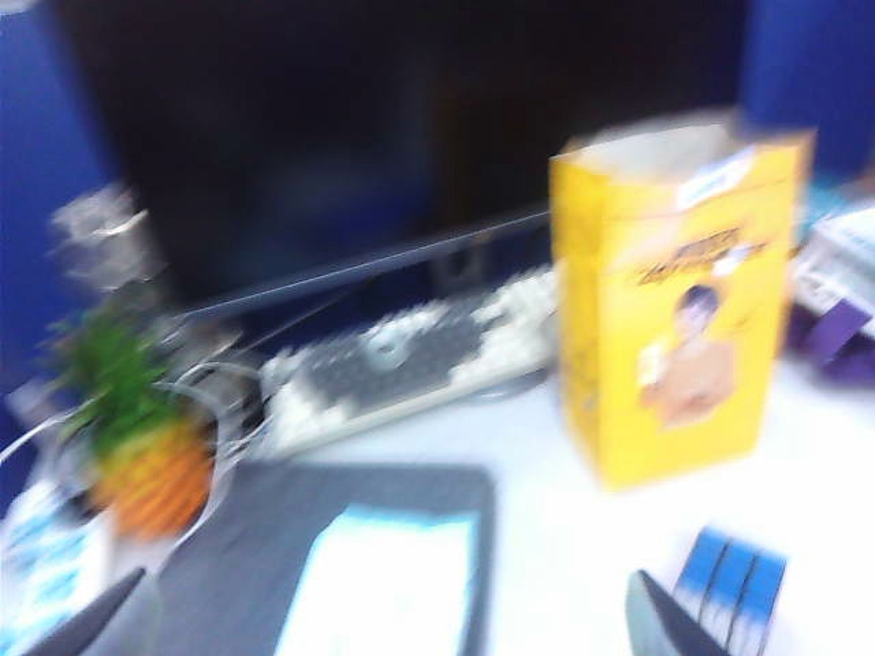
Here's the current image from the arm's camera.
forward gap from the gripper tips along the gripper's pointing direction to the bag at column 677, row 302:
35.6 cm.
lateral and vertical TCP move to the cube at column 737, row 581:
Right 19.7 cm / down 26.5 cm.
distance from camera to the cube at column 737, row 581:
41.1 cm.
TCP lateral offset to the bag at column 677, row 302:
Right 17.8 cm.
